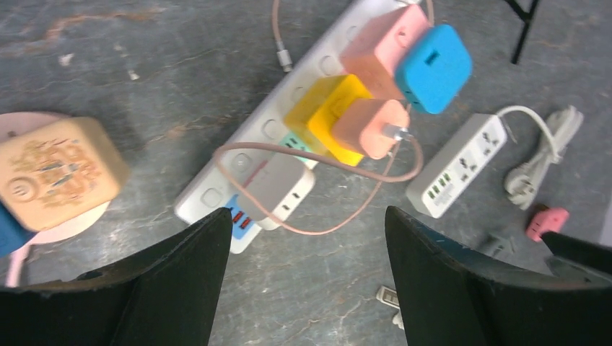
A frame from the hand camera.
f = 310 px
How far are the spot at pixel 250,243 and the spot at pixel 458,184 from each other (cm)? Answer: 27.4cm
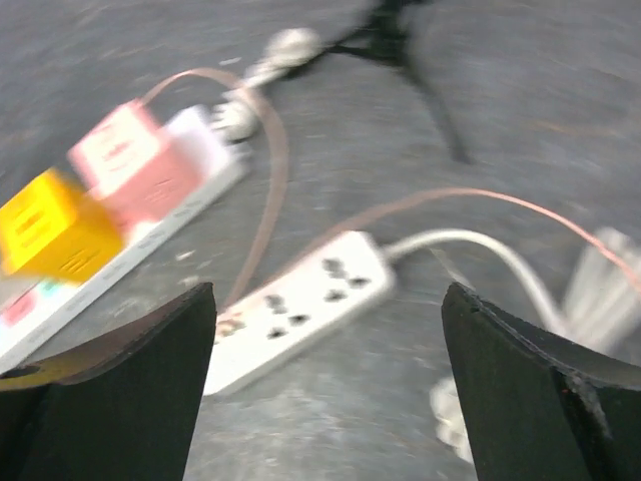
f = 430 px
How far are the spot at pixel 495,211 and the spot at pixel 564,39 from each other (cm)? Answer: 16.2cm
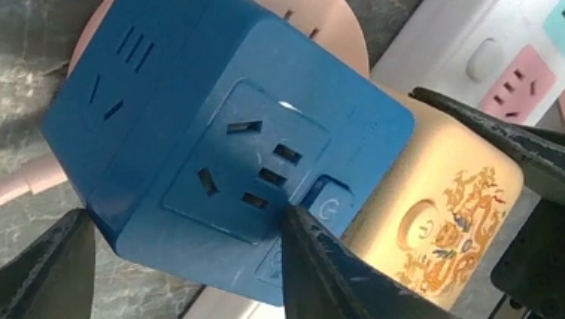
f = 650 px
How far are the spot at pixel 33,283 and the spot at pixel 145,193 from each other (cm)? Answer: 3.7cm
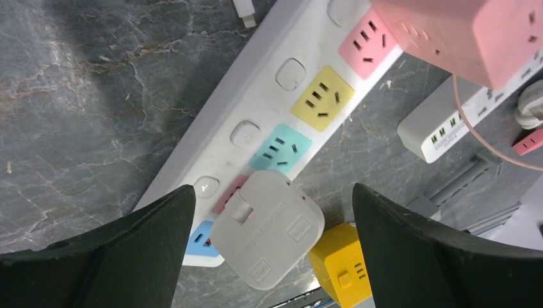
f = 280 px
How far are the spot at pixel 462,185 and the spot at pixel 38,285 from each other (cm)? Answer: 44.6cm
